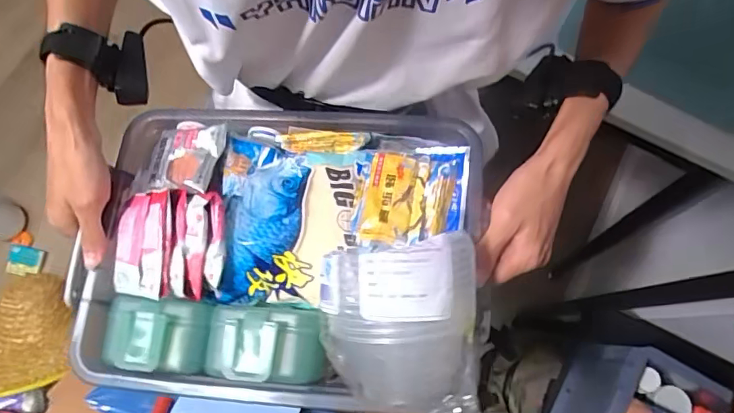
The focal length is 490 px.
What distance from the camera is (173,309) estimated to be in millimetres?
450

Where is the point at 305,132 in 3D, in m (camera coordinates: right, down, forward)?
(-0.062, -0.074, 0.493)

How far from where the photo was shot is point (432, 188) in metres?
0.457

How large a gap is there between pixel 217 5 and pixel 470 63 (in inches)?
7.48

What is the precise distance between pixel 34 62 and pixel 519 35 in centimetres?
211.2

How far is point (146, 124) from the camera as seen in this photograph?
507 millimetres

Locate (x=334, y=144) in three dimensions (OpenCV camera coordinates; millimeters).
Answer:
(-33, -62, 494)

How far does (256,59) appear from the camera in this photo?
1.350 ft

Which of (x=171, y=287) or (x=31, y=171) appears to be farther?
(x=31, y=171)

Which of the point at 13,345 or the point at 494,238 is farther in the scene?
the point at 13,345

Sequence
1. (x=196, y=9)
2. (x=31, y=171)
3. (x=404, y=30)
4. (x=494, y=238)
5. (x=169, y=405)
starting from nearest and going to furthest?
(x=196, y=9), (x=404, y=30), (x=494, y=238), (x=169, y=405), (x=31, y=171)

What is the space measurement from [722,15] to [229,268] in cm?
71.3

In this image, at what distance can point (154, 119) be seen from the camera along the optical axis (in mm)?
507

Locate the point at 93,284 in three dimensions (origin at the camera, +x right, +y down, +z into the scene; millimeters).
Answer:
(-253, 72, 454)

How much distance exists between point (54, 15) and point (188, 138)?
15.7cm

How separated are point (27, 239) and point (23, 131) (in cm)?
43.9

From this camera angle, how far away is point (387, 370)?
0.389 m

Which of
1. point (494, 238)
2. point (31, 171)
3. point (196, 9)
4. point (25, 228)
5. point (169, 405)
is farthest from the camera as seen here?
point (31, 171)

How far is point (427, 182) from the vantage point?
0.459m

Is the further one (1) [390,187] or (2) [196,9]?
(1) [390,187]

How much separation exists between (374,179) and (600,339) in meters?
0.835

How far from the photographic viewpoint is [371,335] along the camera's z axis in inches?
14.92

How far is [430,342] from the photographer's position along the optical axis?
1.203ft
